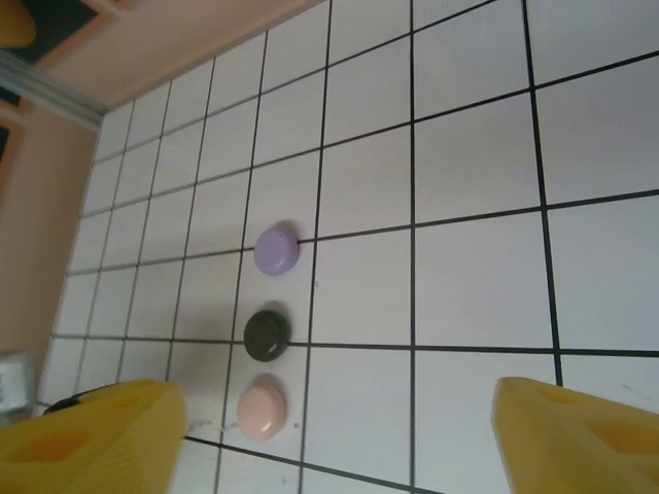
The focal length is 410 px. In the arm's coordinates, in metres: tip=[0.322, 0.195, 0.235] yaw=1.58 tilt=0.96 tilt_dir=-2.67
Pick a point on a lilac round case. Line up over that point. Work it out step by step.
Lilac round case: at (275, 249)
Spot straight below the gripper: (521, 400)
Error right in the image ≈ -0.195 m
Error up in the image ≈ 0.143 m
Image right, in the arm's axes = (cos(yaw), sin(yaw)) = (cos(1.58), sin(1.58)) = (-0.009, 1.000)
Image up, in the arm's axes = (-sin(yaw), cos(yaw)) = (-1.000, -0.009)
Move = error right · image right + error up · image up = -0.195 · (-0.009, 1.000) + 0.143 · (-1.000, -0.009) = (-0.141, -0.196) m
Goal = tip + move = (0.322, 0.195) + (-0.141, -0.196) = (0.181, -0.001) m
Length of the move = √((-0.141)² + (-0.196)²) = 0.241 m
Lined up already (within 0.02 m)? 0.241 ≥ 0.02, so no
